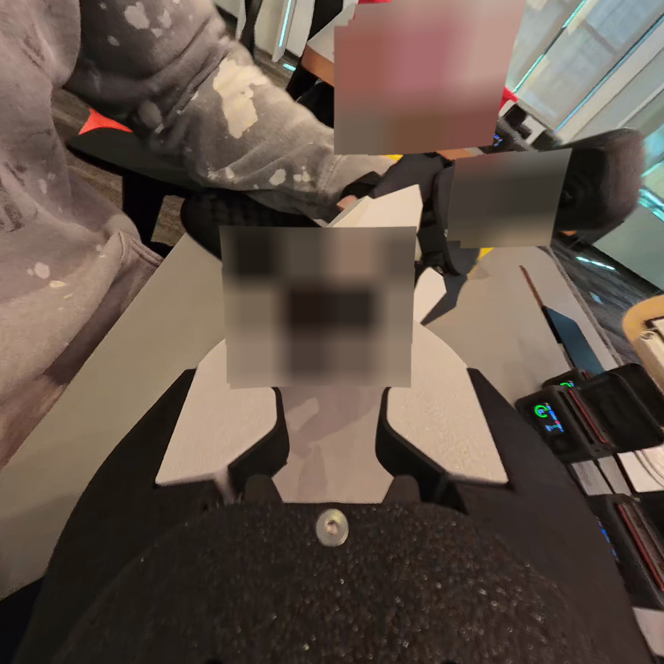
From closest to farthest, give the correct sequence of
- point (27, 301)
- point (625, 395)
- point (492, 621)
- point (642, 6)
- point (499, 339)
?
point (492, 621) < point (27, 301) < point (625, 395) < point (499, 339) < point (642, 6)

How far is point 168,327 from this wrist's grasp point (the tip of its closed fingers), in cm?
14.3

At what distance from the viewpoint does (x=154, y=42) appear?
206 millimetres

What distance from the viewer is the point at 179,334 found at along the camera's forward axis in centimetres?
21.5

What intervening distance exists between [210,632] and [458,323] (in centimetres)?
40.2

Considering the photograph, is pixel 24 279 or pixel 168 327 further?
pixel 168 327

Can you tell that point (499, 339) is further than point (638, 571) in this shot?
Yes

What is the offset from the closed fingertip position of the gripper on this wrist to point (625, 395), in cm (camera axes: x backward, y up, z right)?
(-14.7, -7.5, 30.6)

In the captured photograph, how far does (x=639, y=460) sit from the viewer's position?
384 mm

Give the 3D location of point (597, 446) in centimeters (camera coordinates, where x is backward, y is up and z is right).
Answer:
(-28.0, -11.5, 26.8)

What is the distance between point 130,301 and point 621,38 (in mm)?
4817

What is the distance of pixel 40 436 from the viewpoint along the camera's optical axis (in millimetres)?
151

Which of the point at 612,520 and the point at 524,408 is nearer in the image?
the point at 612,520

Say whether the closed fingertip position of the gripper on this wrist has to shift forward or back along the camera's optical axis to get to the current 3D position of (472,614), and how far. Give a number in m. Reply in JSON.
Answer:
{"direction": "back", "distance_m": 0.104}

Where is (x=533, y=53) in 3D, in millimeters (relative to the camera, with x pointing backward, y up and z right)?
(-2834, 2830, 2053)

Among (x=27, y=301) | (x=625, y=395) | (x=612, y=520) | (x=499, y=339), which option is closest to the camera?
(x=27, y=301)

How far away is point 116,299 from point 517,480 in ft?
0.89

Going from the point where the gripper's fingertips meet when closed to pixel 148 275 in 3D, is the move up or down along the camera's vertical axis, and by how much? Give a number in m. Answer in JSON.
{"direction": "up", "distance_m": 0.043}

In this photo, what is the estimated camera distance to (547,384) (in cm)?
38.2

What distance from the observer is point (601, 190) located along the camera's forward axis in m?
0.14

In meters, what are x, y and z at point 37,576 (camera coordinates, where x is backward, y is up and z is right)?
(-0.126, -0.111, -0.133)

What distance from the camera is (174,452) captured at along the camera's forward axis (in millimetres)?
66

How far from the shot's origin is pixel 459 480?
0.200ft

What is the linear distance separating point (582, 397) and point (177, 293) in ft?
1.44

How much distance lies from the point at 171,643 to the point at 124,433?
16.7cm

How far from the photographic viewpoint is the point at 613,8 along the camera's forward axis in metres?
2.58

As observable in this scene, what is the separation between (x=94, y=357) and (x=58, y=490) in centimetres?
7.7
